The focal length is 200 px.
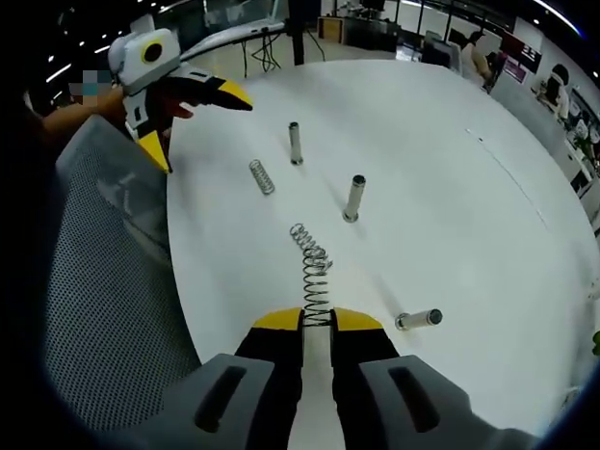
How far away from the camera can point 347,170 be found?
0.246 m

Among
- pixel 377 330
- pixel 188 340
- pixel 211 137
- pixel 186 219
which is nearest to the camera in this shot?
pixel 377 330

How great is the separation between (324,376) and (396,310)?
0.087 meters

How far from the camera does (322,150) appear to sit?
0.268 meters

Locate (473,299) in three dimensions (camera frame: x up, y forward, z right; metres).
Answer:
(-0.082, 0.148, 0.184)

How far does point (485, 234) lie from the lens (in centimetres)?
18.2

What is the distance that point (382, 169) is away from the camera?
0.244 metres

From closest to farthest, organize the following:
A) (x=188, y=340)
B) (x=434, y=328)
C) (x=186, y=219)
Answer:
(x=434, y=328)
(x=188, y=340)
(x=186, y=219)

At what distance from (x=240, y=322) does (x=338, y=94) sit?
432mm

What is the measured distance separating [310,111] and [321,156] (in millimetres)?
131

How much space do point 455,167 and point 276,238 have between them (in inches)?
11.31

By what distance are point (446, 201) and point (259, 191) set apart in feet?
0.779

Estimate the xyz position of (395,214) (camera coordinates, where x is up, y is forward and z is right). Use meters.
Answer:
(0.012, 0.208, 0.105)

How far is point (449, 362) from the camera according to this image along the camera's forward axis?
4.77 inches

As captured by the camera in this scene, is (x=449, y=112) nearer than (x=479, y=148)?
No

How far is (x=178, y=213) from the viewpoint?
236mm

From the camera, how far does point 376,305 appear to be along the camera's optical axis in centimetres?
16.4

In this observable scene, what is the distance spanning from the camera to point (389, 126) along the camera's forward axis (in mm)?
295

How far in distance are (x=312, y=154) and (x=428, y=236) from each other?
0.589 ft

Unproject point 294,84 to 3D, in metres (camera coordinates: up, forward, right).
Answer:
(0.334, 0.403, -0.018)

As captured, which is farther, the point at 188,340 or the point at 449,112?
the point at 449,112

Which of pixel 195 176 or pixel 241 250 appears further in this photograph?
pixel 195 176

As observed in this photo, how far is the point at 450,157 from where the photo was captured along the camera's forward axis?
25.4 centimetres
